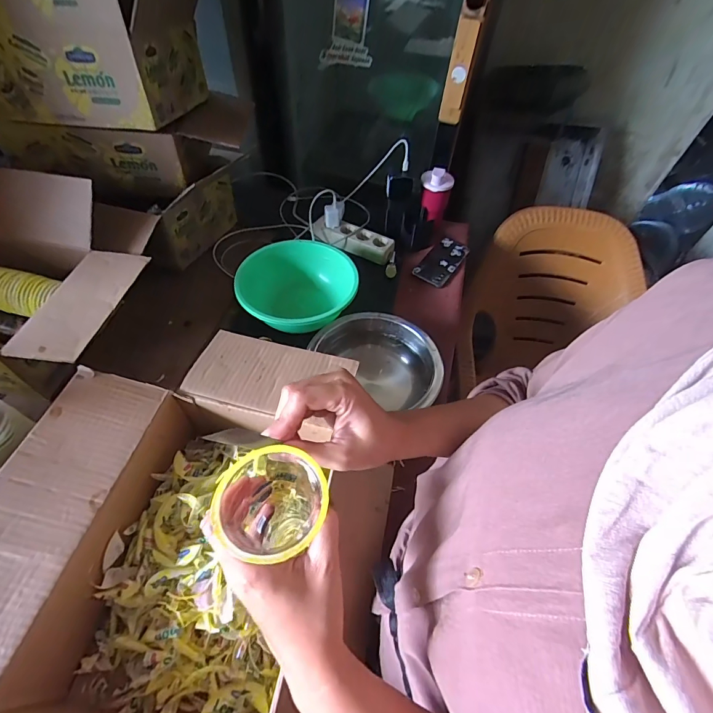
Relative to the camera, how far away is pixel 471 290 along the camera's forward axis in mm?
1123

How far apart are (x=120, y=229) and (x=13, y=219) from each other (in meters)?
0.168

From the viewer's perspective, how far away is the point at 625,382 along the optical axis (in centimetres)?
22.6

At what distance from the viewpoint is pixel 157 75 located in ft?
2.129

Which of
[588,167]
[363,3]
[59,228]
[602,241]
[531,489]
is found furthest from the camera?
[588,167]

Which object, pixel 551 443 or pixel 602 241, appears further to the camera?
pixel 602 241

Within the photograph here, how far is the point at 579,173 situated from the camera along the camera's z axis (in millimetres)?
1438

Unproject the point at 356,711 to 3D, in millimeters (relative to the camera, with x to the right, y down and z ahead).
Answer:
(0, 206, 223)

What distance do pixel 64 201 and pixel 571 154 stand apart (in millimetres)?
1552

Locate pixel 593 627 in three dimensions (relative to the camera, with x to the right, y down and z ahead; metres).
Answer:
(0.098, 0.111, 0.158)

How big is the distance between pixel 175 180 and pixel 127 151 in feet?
0.288

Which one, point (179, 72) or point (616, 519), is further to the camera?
point (179, 72)

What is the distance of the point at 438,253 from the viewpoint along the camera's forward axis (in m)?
0.925

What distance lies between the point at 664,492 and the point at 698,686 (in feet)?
0.227

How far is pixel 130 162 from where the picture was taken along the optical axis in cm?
74.2

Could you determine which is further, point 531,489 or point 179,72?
point 179,72

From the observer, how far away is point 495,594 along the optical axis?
21.0cm

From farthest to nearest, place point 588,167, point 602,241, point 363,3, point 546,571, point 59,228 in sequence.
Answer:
point 588,167 → point 602,241 → point 363,3 → point 59,228 → point 546,571

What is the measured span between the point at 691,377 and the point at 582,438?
5.9 cm

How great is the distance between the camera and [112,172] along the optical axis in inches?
29.83

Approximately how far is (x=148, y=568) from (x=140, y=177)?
71.0 cm

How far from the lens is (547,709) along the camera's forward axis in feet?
0.554

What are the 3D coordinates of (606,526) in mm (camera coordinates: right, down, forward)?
(114, 77, 175)
